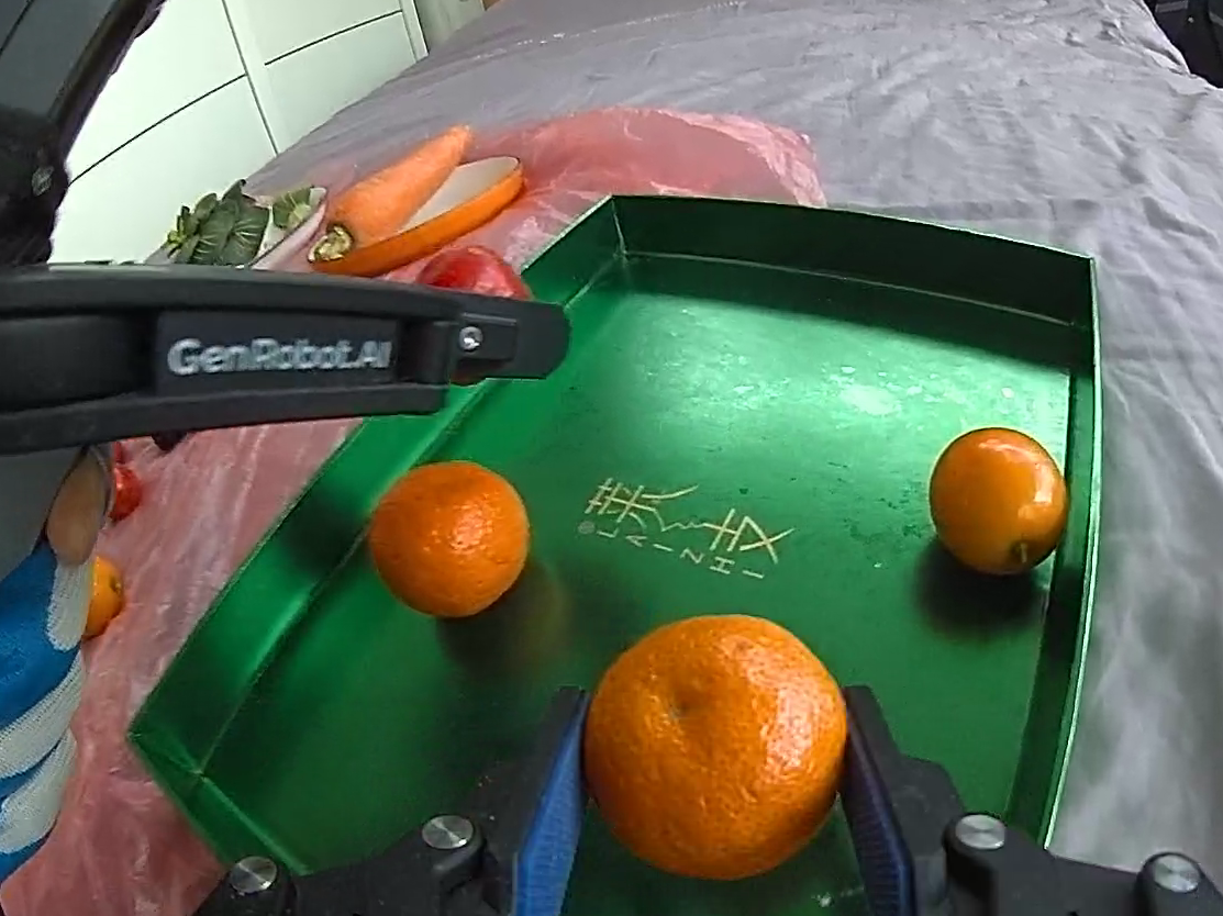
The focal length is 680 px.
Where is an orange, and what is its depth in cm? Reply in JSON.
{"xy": [716, 730], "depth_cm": 9.3}
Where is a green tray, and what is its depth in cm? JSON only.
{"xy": [753, 403], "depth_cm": 23.0}
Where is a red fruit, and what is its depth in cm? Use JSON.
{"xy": [130, 492], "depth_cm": 27.1}
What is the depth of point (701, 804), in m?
0.090
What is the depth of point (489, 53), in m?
0.972
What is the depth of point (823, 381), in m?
0.233
